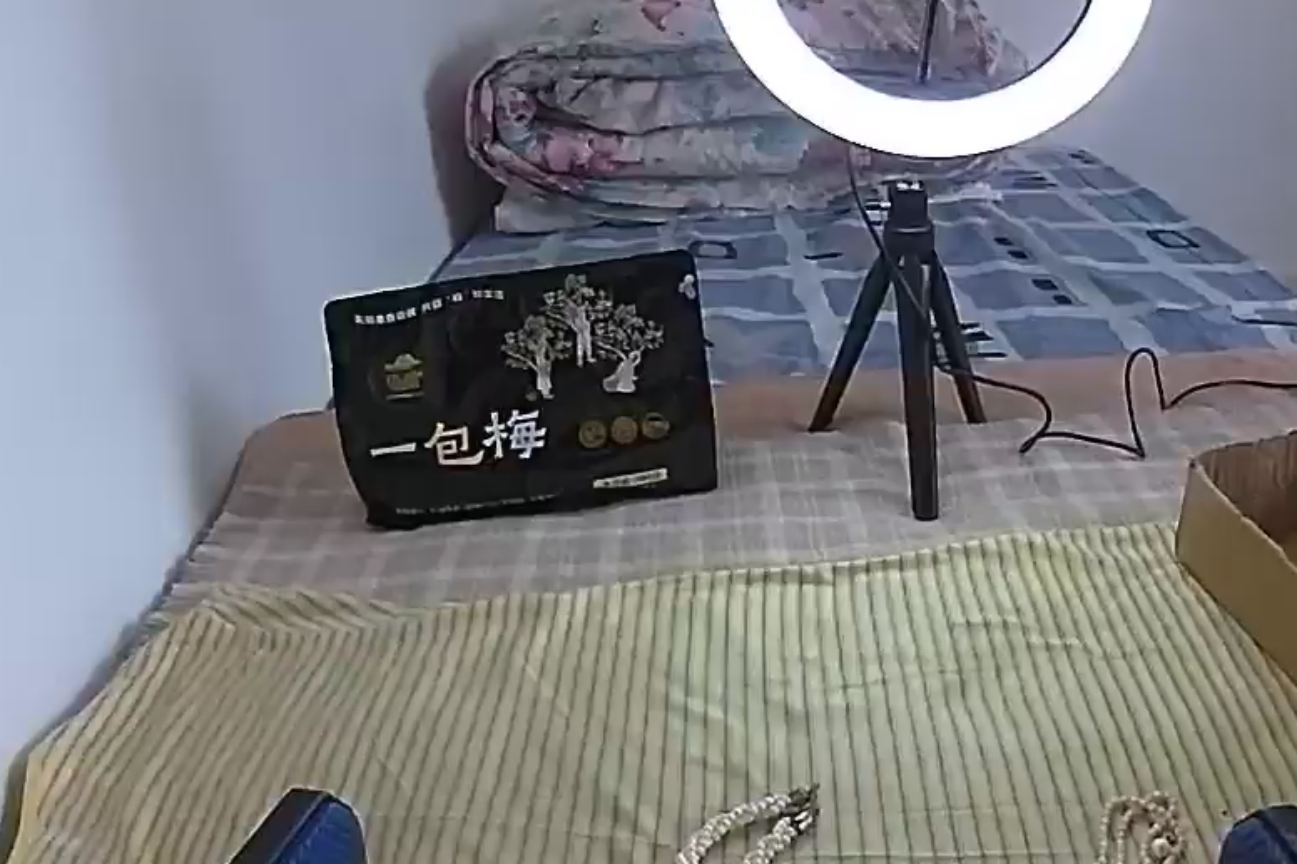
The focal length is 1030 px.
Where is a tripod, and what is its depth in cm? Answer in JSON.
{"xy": [915, 268], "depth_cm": 62.4}
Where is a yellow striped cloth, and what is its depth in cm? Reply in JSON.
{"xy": [478, 696], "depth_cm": 48.4}
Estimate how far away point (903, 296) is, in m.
0.623
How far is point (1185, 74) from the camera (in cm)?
172.3
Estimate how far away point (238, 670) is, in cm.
49.7
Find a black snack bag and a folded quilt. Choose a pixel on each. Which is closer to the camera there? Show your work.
Black snack bag: pixel (528, 411), depth: about 62.3 cm
Folded quilt: pixel (645, 112), depth: about 125.4 cm
Comparison: 62.3 < 125.4
Closer to the camera: black snack bag
